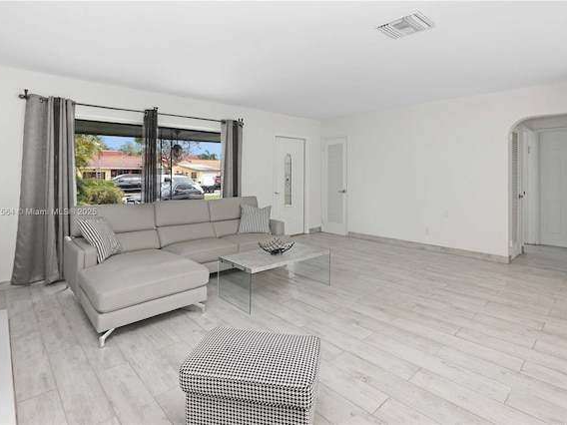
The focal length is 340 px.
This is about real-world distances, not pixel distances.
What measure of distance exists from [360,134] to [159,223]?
416 centimetres

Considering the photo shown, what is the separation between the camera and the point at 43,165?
12.9 feet

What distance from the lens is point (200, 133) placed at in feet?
17.9

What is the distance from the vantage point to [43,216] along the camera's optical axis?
395 cm

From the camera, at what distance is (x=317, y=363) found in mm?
1629

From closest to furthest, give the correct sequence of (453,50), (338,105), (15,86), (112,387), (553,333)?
(112,387)
(553,333)
(453,50)
(15,86)
(338,105)

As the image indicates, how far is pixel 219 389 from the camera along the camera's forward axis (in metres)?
1.50

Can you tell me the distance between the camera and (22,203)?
3.83m

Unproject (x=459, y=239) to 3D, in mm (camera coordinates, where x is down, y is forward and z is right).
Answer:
(432, 5298, 2782)

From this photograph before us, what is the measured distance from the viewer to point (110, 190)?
15.2 ft

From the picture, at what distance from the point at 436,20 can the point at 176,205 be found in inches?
137

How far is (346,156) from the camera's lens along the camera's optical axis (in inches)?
269

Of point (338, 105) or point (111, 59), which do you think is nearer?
point (111, 59)

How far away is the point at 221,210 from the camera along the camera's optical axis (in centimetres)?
482

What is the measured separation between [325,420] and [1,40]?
155 inches

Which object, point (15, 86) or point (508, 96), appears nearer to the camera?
point (15, 86)

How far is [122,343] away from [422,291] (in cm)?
290

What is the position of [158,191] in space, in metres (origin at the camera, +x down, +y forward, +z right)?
(-0.31, 4.93, -1.81)

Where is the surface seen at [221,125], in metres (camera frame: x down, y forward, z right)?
(-1.44, 5.59, -1.02)

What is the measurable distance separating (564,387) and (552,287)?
2198mm

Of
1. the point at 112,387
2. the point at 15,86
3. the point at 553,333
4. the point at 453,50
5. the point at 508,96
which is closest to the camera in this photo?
the point at 112,387

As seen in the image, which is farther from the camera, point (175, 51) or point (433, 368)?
point (175, 51)

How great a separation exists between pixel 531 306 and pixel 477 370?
4.98ft
